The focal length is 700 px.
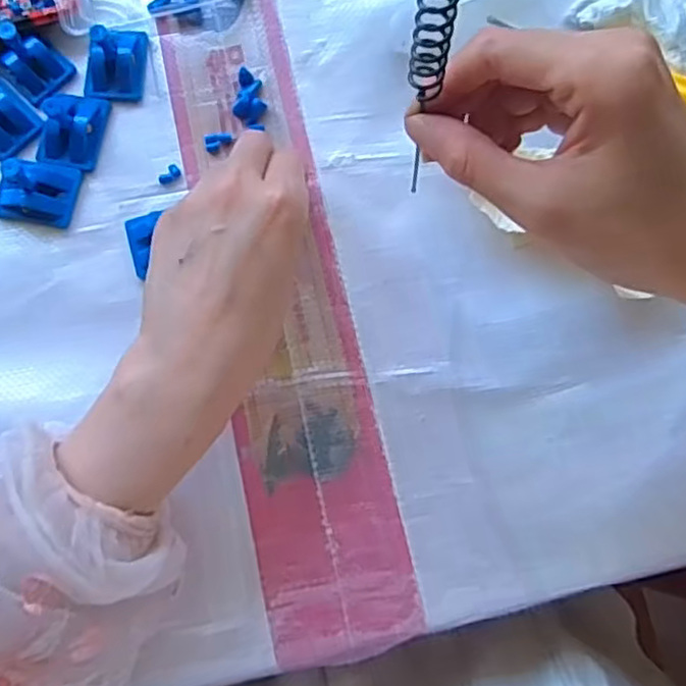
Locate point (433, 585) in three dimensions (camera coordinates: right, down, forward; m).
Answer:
(0.042, 0.113, 0.376)

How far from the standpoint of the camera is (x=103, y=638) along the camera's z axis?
29.4 cm

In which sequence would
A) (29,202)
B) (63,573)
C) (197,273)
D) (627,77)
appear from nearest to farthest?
(627,77) < (63,573) < (197,273) < (29,202)

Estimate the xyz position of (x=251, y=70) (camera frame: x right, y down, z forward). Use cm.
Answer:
(-5.5, -16.2, 39.1)

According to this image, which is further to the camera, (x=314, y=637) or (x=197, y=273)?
(x=314, y=637)

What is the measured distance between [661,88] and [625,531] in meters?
0.247

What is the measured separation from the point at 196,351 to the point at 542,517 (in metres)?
0.203

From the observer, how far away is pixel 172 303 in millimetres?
304

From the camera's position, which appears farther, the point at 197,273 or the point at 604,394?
the point at 604,394

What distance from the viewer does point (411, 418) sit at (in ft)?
1.256

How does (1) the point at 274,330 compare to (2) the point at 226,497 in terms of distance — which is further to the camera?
(2) the point at 226,497

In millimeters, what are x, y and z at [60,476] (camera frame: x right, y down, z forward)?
(-114, 51, 288)

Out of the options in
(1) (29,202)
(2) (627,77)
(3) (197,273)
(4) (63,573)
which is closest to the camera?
(2) (627,77)

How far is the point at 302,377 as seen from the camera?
379mm

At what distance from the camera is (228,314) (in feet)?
0.992

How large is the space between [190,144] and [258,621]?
0.824ft

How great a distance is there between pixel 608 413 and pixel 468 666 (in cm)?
17.0

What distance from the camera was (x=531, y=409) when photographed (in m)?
0.390

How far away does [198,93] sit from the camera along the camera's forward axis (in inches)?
15.36

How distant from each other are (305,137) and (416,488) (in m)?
0.198

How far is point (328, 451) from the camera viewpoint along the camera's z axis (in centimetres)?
37.7

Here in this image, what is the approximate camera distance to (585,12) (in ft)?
1.304

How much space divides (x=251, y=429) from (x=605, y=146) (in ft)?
0.749
